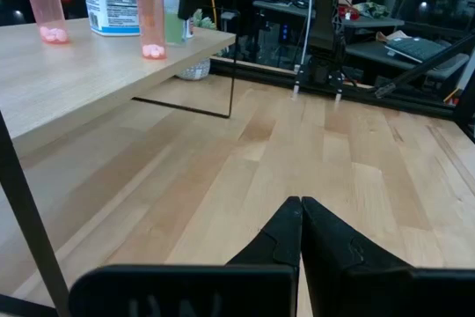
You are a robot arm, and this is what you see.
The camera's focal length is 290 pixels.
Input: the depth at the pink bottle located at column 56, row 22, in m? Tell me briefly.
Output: 0.289 metres, roughly.
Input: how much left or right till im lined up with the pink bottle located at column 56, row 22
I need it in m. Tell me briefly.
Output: Just about 0.235 metres left.
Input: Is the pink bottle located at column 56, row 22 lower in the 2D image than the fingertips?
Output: No.
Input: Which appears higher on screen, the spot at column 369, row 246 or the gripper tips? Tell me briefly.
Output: The gripper tips are higher in the picture.
